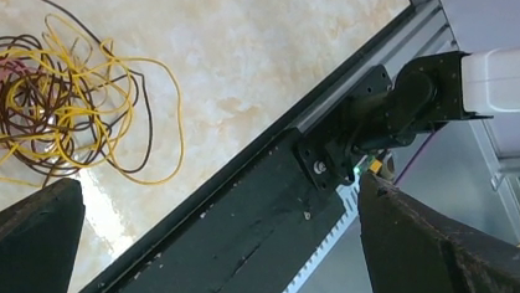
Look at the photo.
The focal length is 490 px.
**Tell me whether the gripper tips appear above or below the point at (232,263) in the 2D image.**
above

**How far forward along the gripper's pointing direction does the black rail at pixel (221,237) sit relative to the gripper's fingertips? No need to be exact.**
12 cm

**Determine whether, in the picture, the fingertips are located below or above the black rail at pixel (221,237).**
above

